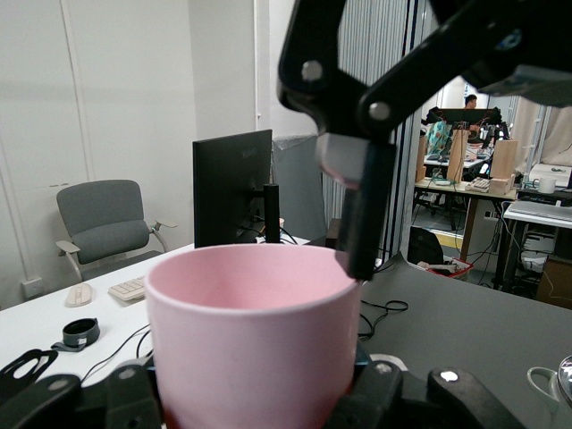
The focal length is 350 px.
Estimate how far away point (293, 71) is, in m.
0.099
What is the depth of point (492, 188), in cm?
230.4
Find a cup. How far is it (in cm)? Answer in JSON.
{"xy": [254, 331], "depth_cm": 8.3}
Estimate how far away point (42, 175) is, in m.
1.876
